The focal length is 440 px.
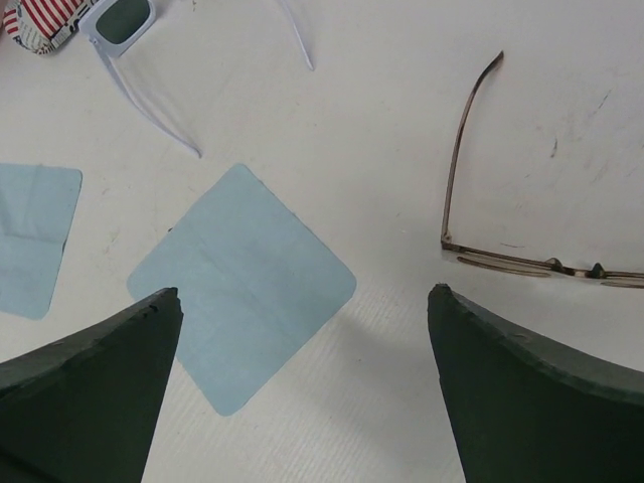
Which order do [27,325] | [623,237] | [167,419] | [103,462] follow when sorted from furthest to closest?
[27,325], [167,419], [623,237], [103,462]

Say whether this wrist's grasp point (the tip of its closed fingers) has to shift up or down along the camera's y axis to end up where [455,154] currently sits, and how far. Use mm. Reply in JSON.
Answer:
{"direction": "up", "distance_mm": 75}

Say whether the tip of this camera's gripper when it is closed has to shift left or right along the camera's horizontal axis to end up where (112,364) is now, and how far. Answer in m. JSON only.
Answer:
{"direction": "left", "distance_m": 0.040}

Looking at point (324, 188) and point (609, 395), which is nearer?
point (609, 395)

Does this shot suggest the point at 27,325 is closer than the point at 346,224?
No

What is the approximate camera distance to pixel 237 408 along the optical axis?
296 millimetres

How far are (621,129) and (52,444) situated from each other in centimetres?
32.1

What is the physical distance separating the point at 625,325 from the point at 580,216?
6.7 centimetres

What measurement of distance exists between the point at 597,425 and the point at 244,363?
10.34 inches

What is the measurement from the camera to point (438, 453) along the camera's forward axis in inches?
10.21

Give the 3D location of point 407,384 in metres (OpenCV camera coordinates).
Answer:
(0.053, 0.090, 0.272)

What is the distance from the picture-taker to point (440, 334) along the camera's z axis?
13.4cm

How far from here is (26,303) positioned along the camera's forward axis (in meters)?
0.361

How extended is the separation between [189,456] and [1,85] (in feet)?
1.346

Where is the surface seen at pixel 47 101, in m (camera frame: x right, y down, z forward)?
(-0.264, -0.135, 0.406)

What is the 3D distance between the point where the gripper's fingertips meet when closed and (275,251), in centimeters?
16.7

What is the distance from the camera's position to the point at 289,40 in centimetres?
35.0

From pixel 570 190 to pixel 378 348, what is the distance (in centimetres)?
15.4

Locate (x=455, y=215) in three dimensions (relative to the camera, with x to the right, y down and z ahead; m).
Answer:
(0.087, -0.017, 0.287)

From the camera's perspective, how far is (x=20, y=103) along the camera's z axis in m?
0.416

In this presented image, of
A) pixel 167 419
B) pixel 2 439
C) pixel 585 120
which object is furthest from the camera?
pixel 167 419

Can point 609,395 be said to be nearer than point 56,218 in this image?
Yes

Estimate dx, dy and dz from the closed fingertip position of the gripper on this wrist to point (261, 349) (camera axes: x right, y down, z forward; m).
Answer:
(-0.036, 0.056, 0.151)

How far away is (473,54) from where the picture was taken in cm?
30.7

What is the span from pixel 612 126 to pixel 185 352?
0.321m

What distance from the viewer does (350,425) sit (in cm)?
27.5

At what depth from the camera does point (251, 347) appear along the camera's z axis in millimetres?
303
